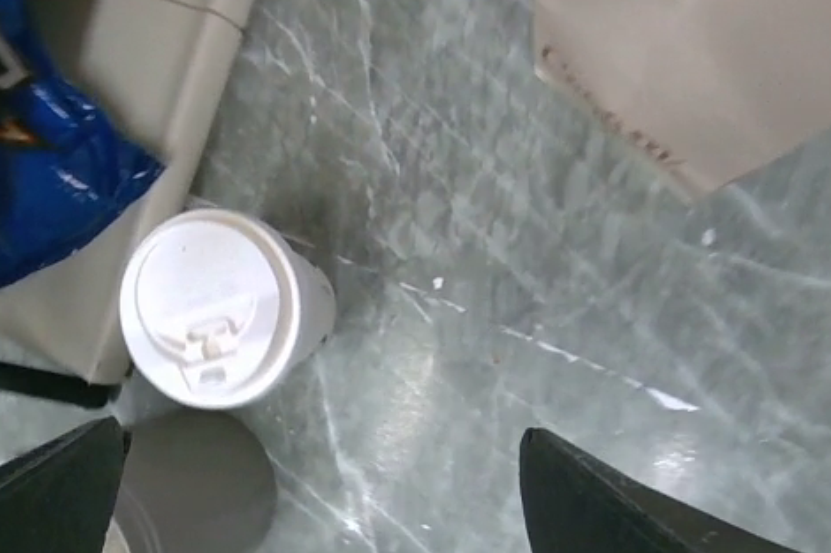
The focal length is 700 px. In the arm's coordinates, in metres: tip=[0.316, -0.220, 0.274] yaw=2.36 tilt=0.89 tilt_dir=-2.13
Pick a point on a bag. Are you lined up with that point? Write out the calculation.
Bag: at (16, 168)
Going straight down, the gripper lands at: (459, 381)
Error right in the image: about -0.227 m
Error up in the image: about 0.115 m
Image right, in the arm's axes = (cos(yaw), sin(yaw)) = (cos(2.36), sin(2.36)) = (-0.710, 0.704)
Image up, in the arm's axes = (-sin(yaw), cos(yaw)) = (-0.704, -0.710)
Move = error right * image right + error up * image up = -0.227 * (-0.710, 0.704) + 0.115 * (-0.704, -0.710) = (0.080, -0.241) m
New position = tip + move = (0.316, -0.220) + (0.080, -0.241) = (0.396, -0.461) m
Distance to move = sqrt(0.080^2 + (-0.241)^2) = 0.254 m
Lined up (within 0.02 m)? 0.254 >= 0.02, so no
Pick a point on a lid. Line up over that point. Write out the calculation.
Lid: at (200, 294)
Going straight down, the gripper lands at: (459, 381)
Error right in the image: about -0.100 m
Error up in the image: about 0.043 m
Image right, in the arm's axes = (cos(yaw), sin(yaw)) = (cos(2.36), sin(2.36)) = (-0.710, 0.704)
Image up, in the arm's axes = (-sin(yaw), cos(yaw)) = (-0.704, -0.710)
Move = error right * image right + error up * image up = -0.100 * (-0.710, 0.704) + 0.043 * (-0.704, -0.710) = (0.041, -0.101) m
New position = tip + move = (0.316, -0.220) + (0.041, -0.101) = (0.357, -0.321) m
Distance to move = sqrt(0.041^2 + (-0.101)^2) = 0.109 m
Lined up before moving (within 0.02 m)? 0.109 >= 0.02, so no
